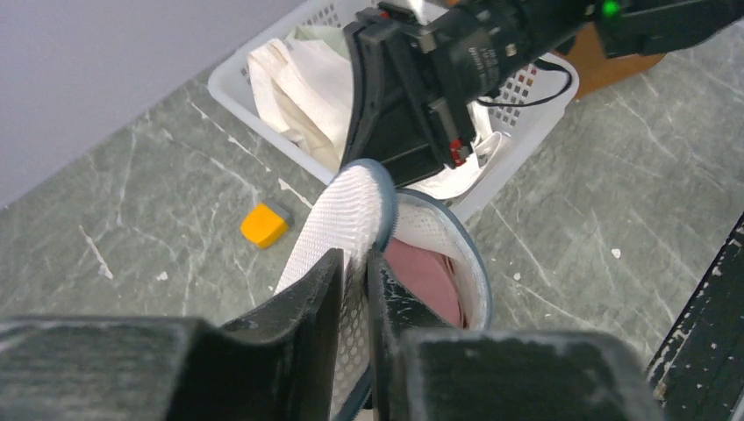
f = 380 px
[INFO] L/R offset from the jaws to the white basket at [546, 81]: 191 millimetres to the right
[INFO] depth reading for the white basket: 404 millimetres
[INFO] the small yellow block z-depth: 434 millimetres
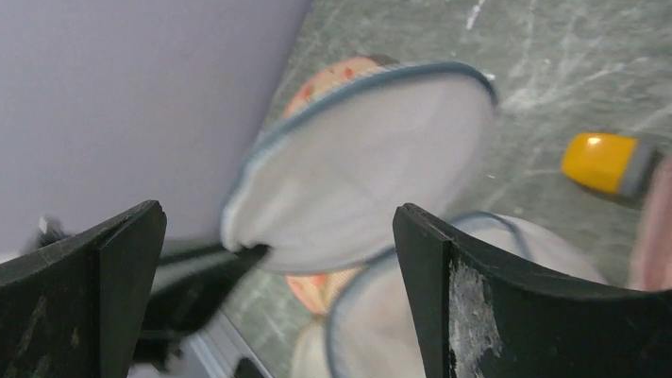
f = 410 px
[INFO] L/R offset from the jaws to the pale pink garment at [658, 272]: 185 millimetres to the right
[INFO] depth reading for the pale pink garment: 199 millimetres
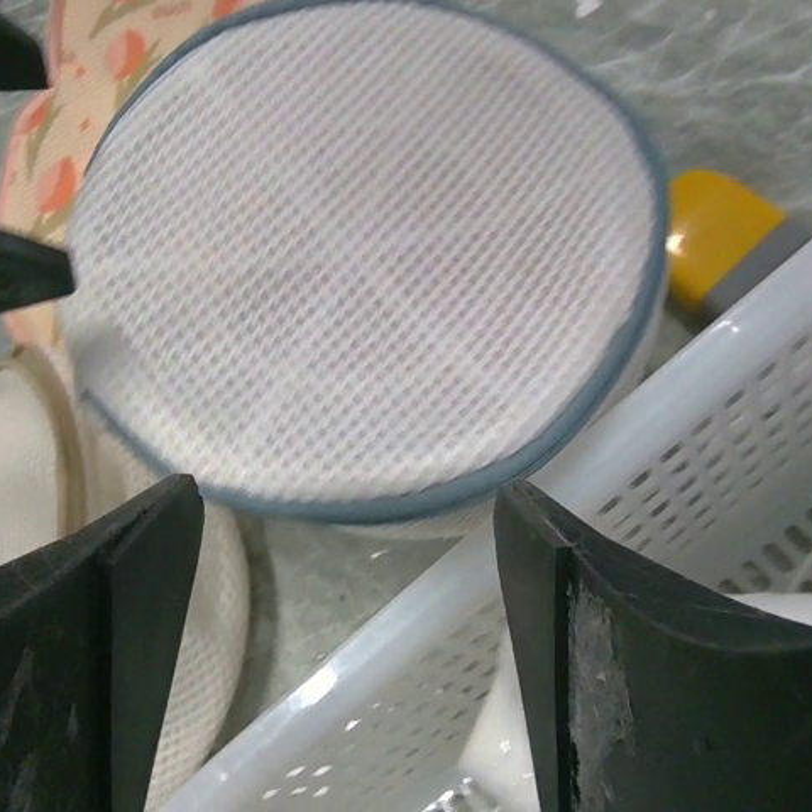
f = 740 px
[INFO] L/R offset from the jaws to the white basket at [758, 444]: 110 millimetres to the right
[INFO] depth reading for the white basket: 198 millimetres
